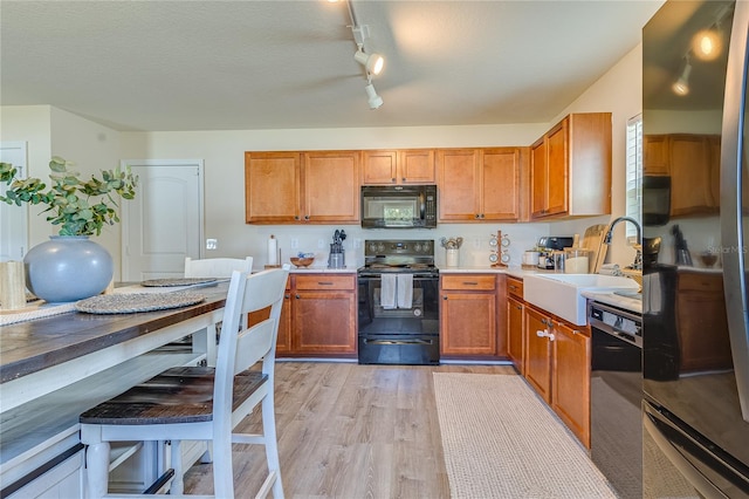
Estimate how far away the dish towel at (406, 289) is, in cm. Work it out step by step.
Edges: (405, 273), (405, 309)
Real span ≈ 32.7 cm
Apparent span = 309 − 273 = 36 px
Focal length ≈ 360 px
Depth = focal length × real span / apparent span = 360 × 32.7 / 36 = 327.0 cm
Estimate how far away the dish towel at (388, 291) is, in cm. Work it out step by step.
Edges: (388, 273), (388, 309)
Real span ≈ 32.8 cm
Apparent span = 309 − 273 = 36 px
Depth = focal length × real span / apparent span = 360 × 32.8 / 36 = 328.0 cm
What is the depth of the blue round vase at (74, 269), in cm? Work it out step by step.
Edges: (24, 269), (113, 269)
Real span ≈ 29.2 cm
Apparent span = 113 − 24 = 89 px
Depth = focal length × real span / apparent span = 360 × 29.2 / 89 = 118.1 cm
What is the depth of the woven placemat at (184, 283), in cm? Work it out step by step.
Edges: (140, 283), (218, 281)
Real span ≈ 37.4 cm
Apparent span = √((218 − 140)² + (283 − 281)²) = 78 px
Depth = focal length × real span / apparent span = 360 × 37.4 / 78 = 172.6 cm
